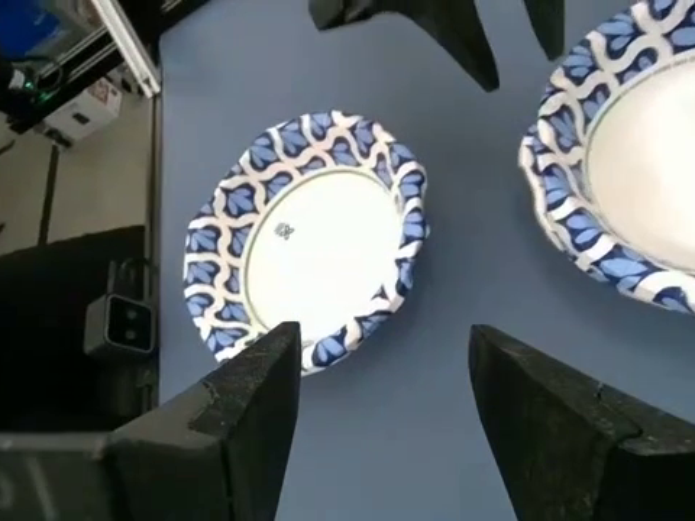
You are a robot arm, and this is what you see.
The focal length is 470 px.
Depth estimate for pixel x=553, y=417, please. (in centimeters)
~6.9 centimetres
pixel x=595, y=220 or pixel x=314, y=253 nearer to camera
pixel x=595, y=220
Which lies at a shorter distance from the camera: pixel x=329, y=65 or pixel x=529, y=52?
pixel x=529, y=52
